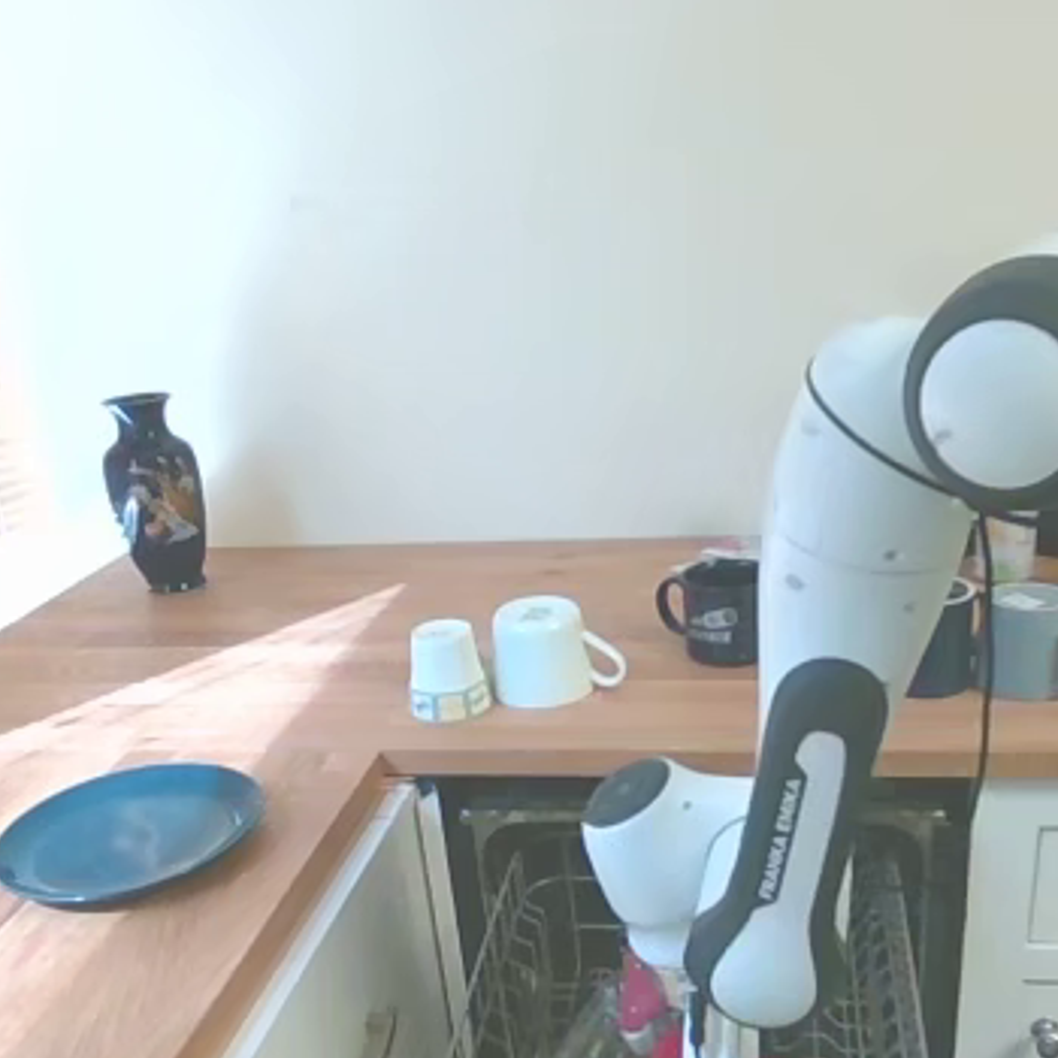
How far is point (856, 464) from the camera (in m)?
0.615
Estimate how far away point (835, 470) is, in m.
0.624
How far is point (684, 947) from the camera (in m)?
0.837
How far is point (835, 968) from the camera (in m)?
0.716
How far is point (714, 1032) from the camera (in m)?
0.845
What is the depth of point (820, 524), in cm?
64.0
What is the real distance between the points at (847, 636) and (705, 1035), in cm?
34.1
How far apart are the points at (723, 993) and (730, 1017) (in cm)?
13.8
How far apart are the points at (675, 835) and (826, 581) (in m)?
0.229
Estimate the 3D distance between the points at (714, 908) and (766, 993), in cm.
5.8
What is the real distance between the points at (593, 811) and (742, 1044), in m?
0.215
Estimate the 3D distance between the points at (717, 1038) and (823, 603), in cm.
34.9
